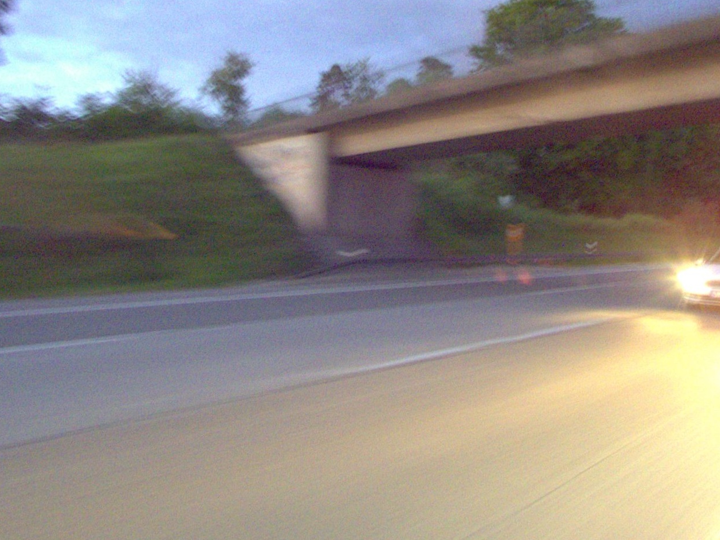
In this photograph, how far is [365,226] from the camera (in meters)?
25.5

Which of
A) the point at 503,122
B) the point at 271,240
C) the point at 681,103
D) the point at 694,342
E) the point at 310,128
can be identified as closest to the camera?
the point at 694,342

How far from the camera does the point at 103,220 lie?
19.3m

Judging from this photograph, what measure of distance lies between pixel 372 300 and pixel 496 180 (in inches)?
1641

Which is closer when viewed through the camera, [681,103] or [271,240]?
[681,103]

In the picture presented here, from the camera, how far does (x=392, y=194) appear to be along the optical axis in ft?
87.3

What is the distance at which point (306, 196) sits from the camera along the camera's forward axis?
2383 cm

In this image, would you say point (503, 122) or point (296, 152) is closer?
point (503, 122)

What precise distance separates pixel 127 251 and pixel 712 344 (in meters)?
16.9

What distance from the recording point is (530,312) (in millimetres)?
11912

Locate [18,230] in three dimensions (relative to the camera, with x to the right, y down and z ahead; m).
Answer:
(-10.55, -1.18, 17.20)

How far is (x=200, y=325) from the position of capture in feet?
31.9

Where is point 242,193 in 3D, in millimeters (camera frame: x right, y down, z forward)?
(-4800, -3000, 23094)

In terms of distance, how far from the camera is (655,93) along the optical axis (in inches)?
602

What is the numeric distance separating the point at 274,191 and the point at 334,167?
3.09 m

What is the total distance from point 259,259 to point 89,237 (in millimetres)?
5696

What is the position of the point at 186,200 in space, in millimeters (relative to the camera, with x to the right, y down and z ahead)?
(-6754, -2594, 21937)

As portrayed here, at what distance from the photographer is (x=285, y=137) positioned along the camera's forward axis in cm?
2476

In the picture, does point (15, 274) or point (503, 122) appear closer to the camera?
point (15, 274)

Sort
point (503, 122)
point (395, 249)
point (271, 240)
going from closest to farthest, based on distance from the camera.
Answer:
point (503, 122) → point (271, 240) → point (395, 249)

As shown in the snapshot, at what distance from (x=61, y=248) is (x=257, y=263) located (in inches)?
247

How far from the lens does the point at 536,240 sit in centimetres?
3847

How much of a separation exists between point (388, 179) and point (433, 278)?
6180 millimetres
